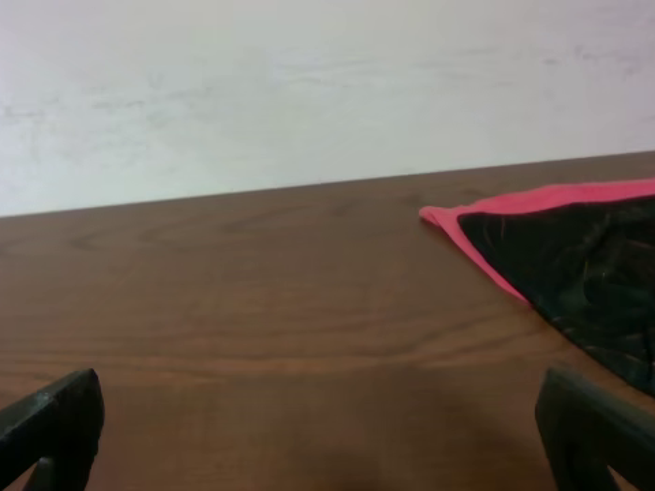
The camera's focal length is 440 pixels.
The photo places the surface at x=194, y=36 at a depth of 51.8 centimeters.
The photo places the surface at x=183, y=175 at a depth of 60.5 centimeters.
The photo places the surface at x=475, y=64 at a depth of 53.7 centimeters.
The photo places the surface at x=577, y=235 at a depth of 42.9 centimeters.
